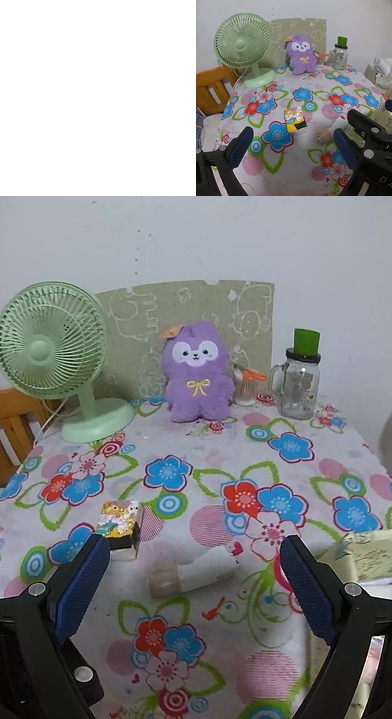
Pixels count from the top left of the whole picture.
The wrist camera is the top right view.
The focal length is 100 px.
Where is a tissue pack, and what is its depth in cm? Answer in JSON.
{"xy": [295, 120], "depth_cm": 25.4}
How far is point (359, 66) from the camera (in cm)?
65.8
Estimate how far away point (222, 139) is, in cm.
23.5
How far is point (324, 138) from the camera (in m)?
0.217
